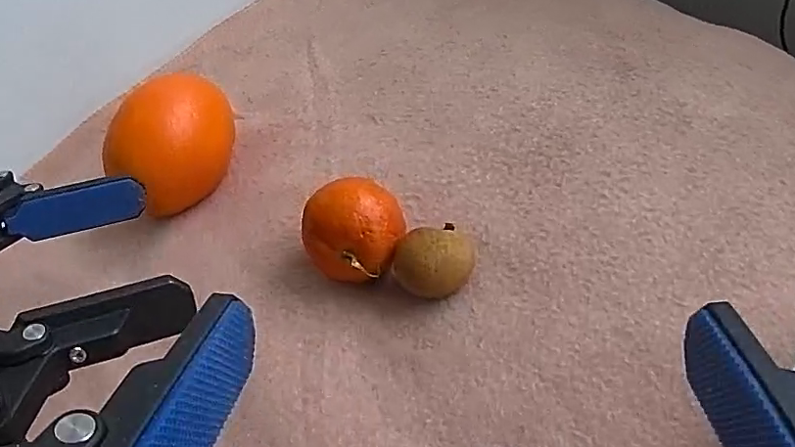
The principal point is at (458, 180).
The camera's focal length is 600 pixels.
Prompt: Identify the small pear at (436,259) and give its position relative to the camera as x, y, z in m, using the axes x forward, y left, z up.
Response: 0.214, 0.010, -0.042

